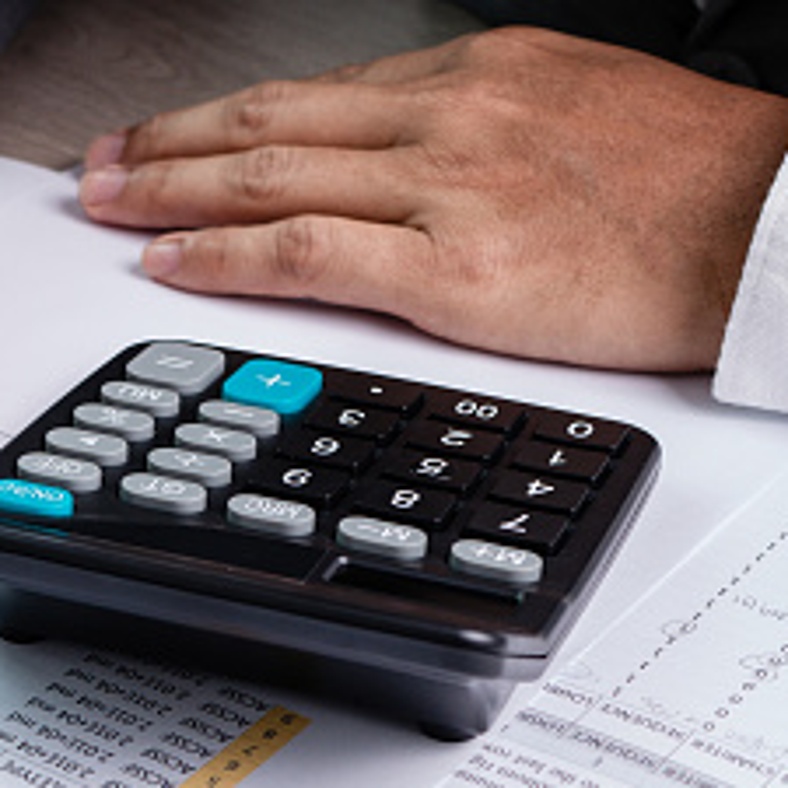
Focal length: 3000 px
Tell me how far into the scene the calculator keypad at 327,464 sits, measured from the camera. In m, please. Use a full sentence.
The camera sees the calculator keypad at 327,464 at a depth of 0.589m.

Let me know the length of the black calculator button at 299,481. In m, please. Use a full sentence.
The length of the black calculator button at 299,481 is about 0.019m.

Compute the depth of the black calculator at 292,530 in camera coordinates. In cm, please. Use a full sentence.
The distance from the camera to the black calculator at 292,530 is 56.6cm.

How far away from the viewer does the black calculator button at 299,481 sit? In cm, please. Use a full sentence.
Along the camera's viewing axis, the black calculator button at 299,481 is 58.2cm out.

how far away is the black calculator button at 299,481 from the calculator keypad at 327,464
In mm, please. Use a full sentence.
Between the calculator keypad at 327,464 and the black calculator button at 299,481, the distance is 10mm.

